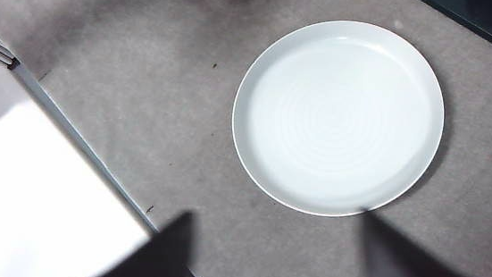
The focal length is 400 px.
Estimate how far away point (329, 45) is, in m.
0.396
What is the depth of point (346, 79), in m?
0.380
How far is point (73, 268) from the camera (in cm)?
38.3
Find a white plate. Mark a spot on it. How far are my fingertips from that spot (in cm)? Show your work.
Where the fingertips would meet: pixel (278, 221), depth ≈ 12.3 cm
White plate: pixel (337, 114), depth ≈ 37.0 cm
Forward = object depth - fingertip depth = 37.0 - 12.3 = 24.7 cm
Right of the fingertips ≈ 5.7 cm
Down from the fingertips ≈ -3.9 cm
Distance = sqrt(forward^2 + right^2 + down^2) = sqrt(24.7^2 + 5.7^2 + (-3.9)^2) = 25.6 cm
